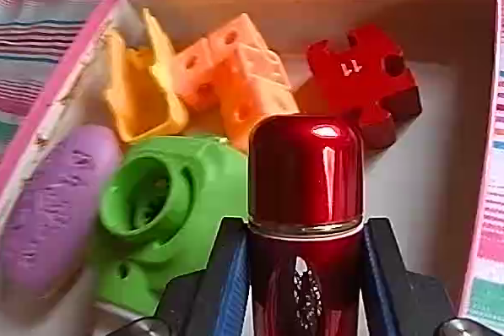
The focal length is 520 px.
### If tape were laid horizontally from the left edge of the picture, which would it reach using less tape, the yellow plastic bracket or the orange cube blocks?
the yellow plastic bracket

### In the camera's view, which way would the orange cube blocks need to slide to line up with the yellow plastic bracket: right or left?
left

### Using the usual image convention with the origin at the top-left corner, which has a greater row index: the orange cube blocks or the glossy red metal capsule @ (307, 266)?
the glossy red metal capsule

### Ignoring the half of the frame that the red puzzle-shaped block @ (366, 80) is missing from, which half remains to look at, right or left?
right

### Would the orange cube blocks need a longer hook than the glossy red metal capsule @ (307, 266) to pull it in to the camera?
yes

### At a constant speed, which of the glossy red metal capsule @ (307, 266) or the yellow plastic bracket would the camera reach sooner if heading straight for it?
the glossy red metal capsule

